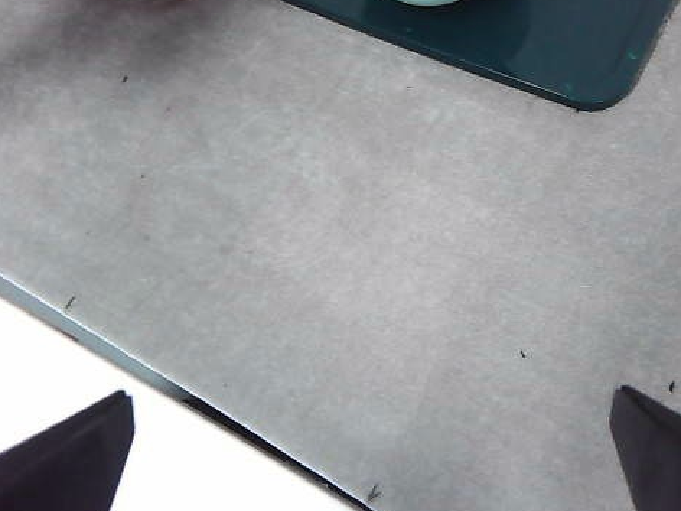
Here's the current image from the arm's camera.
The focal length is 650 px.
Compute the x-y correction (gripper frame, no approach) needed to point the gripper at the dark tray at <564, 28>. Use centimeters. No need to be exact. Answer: 12 cm to the right / 6 cm up
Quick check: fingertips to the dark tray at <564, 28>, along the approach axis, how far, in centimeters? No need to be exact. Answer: 32 cm
